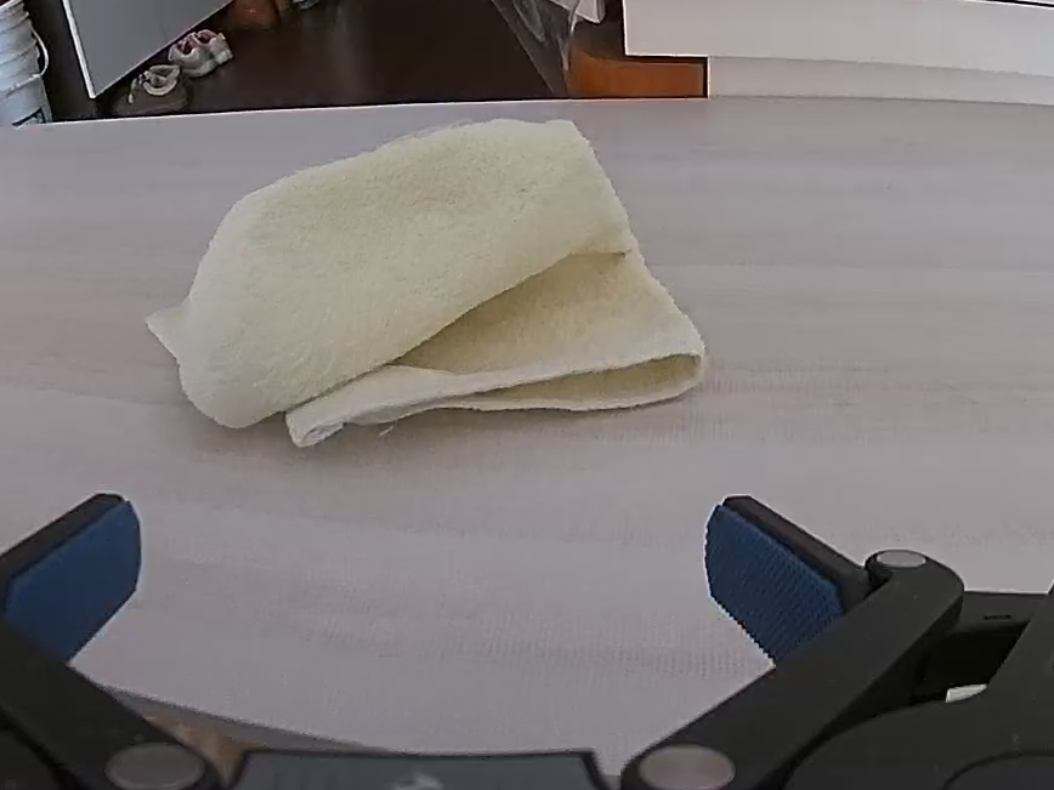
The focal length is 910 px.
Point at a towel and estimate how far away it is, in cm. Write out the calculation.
Position in the image: (418, 265)
Edges: (404, 137), (436, 410)
Size in the image = √((436 - 404)² + (410 - 137)²) = 275 px
Physical size ≈ 9.0 cm
Depth = focal length × physical size / size in the image = 910 × 9.0 / 275 = 29.8 cm
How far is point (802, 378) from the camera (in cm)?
28.8
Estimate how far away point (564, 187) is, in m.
0.289
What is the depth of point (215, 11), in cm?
289.6
